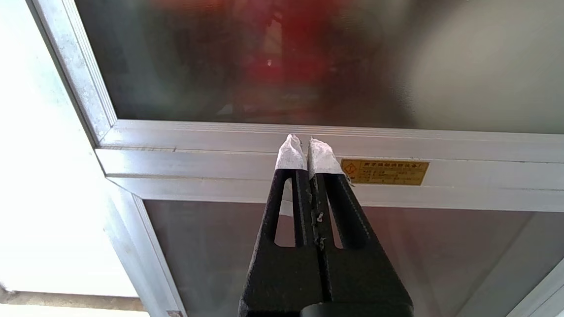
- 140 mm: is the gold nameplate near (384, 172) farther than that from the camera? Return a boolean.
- true
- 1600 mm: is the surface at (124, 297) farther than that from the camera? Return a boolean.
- false
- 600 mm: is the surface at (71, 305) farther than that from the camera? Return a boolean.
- true
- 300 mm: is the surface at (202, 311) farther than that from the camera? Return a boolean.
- true
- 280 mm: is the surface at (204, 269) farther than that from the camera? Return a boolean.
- true
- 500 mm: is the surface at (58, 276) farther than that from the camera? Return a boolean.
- true
